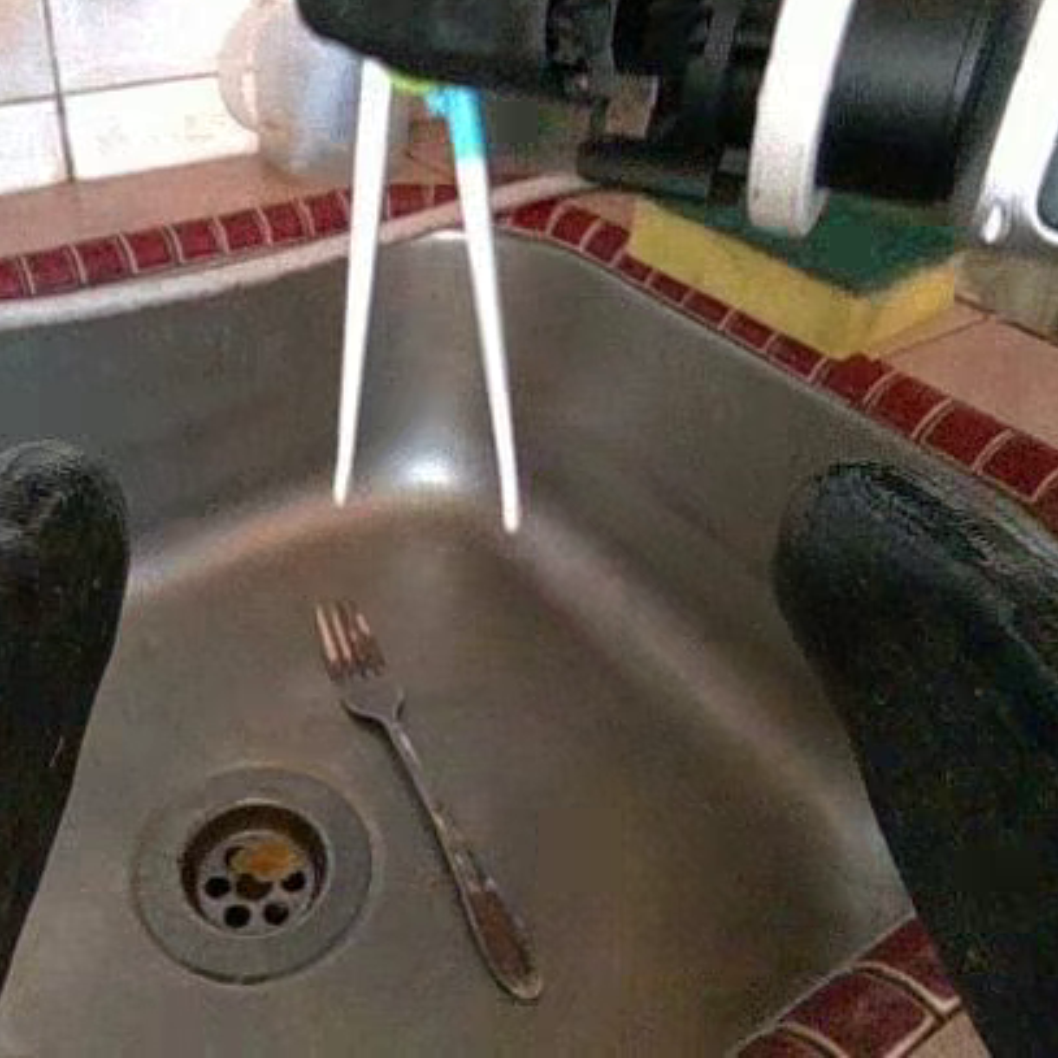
Input: the drain located at (253,864), width
[millimeters]
Output: 80
Input: Which is nearer in depth, the fork located at (367,692) or the drain located at (253,864)?
Output: drain
